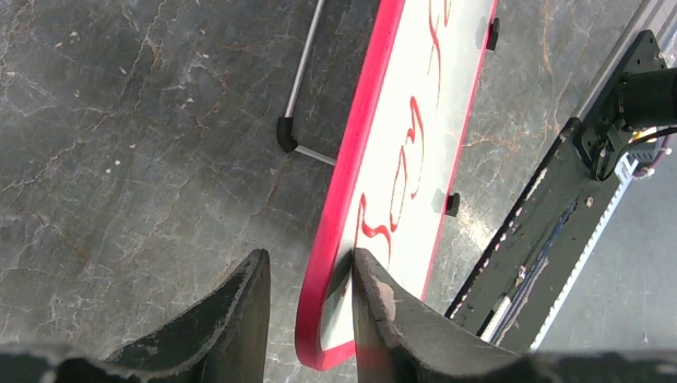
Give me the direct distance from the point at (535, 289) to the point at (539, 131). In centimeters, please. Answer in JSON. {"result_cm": 16.3}
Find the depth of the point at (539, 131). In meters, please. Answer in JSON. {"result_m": 0.496}
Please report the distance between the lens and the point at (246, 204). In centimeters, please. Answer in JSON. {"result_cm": 32.5}
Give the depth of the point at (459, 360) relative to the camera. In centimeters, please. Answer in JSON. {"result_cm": 6.6}
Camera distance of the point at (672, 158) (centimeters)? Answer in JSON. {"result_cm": 64.6}
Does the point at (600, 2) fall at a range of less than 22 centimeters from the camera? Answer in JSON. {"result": false}
